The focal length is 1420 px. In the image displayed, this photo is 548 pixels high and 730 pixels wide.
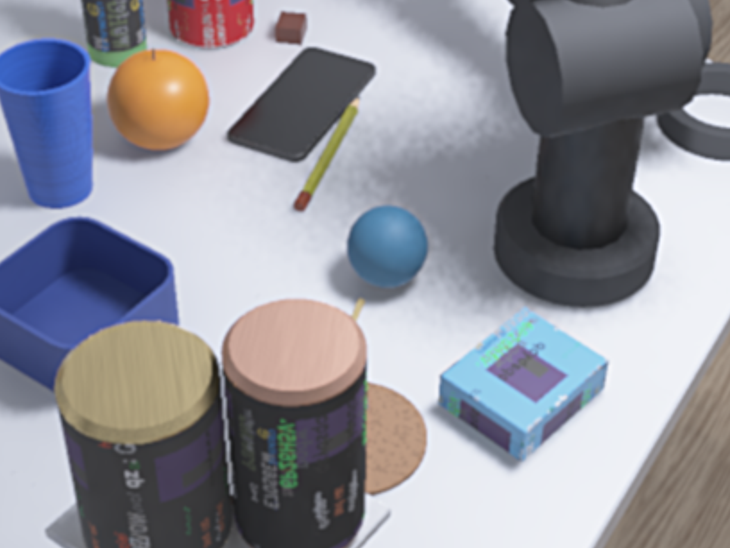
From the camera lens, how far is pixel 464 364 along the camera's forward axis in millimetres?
901

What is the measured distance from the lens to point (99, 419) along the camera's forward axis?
0.621m

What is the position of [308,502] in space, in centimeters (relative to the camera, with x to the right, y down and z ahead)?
(-2.6, 10.5, 66.4)

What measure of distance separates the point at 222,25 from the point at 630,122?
42.2 centimetres

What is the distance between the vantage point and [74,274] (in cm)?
99.7

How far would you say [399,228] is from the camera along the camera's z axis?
0.958 m

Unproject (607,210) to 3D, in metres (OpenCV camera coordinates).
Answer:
(0.162, -0.043, 0.950)

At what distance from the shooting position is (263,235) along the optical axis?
1.033 meters

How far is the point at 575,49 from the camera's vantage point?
2.797 feet

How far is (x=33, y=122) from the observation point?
3.246 ft

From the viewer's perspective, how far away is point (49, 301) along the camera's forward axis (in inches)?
38.45

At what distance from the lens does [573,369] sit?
899mm

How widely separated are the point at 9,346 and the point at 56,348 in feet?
0.171

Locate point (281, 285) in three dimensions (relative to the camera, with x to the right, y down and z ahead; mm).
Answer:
(-58, 8, 995)
